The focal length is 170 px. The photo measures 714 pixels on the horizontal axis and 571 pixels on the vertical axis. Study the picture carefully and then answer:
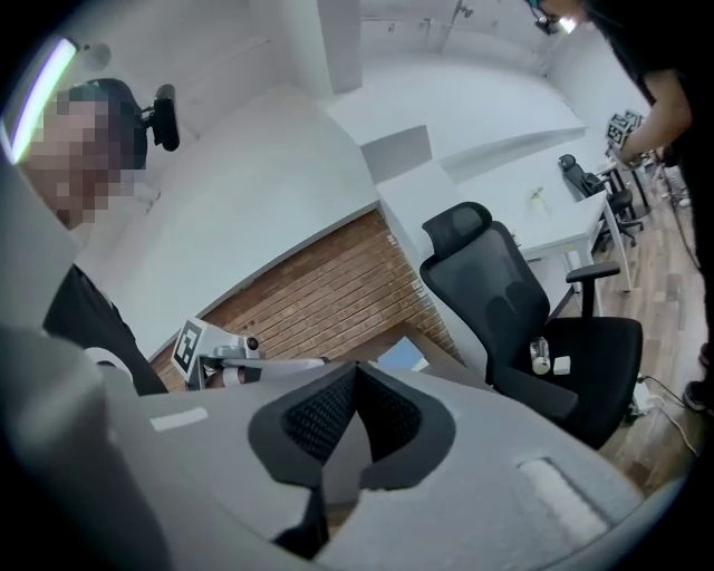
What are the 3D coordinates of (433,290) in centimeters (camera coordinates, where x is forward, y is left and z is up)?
(59.5, -28.0, -3.6)

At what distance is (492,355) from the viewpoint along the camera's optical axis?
19.14 inches

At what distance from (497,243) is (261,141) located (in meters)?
1.614

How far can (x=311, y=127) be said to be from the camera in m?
0.912

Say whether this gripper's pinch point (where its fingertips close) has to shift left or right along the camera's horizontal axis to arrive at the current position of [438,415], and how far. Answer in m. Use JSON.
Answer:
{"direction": "right", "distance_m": 0.037}

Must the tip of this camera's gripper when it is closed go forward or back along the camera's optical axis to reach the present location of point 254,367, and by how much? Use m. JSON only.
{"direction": "forward", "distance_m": 0.022}

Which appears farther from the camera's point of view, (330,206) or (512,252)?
(330,206)

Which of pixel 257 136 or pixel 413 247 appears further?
pixel 257 136

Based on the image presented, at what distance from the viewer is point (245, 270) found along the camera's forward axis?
0.879m

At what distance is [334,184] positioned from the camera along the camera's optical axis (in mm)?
880

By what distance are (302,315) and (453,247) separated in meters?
0.875

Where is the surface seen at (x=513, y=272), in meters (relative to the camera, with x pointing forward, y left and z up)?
(0.564, -0.659, 0.034)

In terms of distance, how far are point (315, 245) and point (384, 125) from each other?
2.511 feet

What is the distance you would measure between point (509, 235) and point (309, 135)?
1.319m

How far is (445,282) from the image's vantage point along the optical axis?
1.965ft

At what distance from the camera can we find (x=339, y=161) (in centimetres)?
88.7

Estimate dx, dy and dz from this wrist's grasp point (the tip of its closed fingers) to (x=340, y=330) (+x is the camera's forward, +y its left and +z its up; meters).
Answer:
(0.863, 0.093, -0.241)

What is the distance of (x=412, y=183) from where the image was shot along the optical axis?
0.801 m

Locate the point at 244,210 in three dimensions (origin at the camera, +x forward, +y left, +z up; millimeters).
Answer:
(901, 710, 444)

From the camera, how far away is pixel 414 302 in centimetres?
95.9

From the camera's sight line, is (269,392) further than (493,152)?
No

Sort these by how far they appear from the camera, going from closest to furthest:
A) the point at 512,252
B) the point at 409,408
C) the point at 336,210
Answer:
the point at 409,408 < the point at 512,252 < the point at 336,210

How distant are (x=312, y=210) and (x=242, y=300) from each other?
75.6cm

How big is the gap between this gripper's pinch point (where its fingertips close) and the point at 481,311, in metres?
0.643

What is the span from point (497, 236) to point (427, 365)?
64.2 centimetres

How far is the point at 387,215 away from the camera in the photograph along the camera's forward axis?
900 mm

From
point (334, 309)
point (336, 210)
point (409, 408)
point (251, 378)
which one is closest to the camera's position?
point (409, 408)
